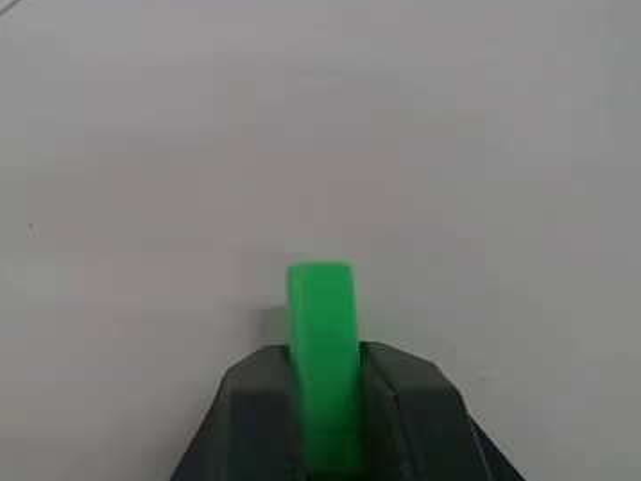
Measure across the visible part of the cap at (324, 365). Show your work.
Actual span: about 2.9 cm
Edges: (318, 262), (332, 473)
Apparent span = sqrt((332 - 318)^2 + (473 - 262)^2) = 211 px
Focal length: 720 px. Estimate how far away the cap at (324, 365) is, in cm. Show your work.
Distance = focal length * actual span / apparent span = 720 * 2.9 / 211 = 9.9 cm
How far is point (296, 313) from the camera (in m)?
0.10
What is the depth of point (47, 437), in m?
0.10
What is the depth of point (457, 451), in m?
0.07
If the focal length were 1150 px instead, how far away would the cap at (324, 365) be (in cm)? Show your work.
Distance = focal length * actual span / apparent span = 1150 * 2.9 / 211 = 15.8 cm
